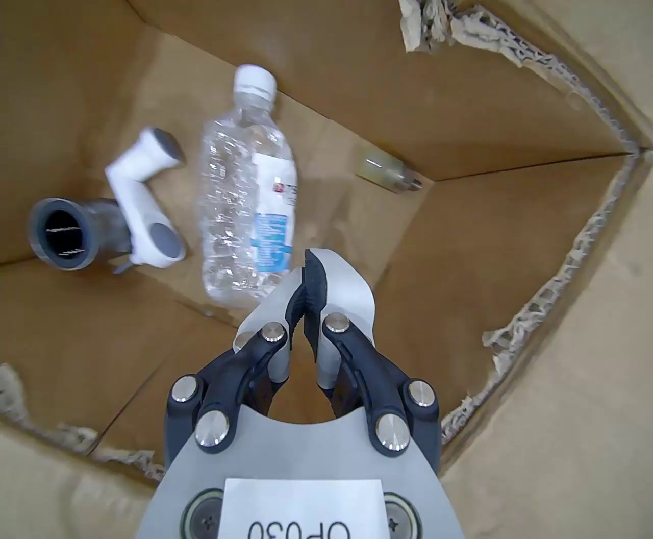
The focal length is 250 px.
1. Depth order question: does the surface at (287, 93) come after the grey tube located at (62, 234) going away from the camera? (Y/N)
Y
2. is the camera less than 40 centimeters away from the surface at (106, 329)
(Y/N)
Y
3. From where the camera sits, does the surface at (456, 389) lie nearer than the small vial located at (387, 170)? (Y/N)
Y
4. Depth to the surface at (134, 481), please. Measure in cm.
It's 10.7 centimeters away.
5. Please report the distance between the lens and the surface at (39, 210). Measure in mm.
Its depth is about 157 millimeters.
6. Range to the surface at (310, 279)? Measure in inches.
I'd estimate 4.3 inches.
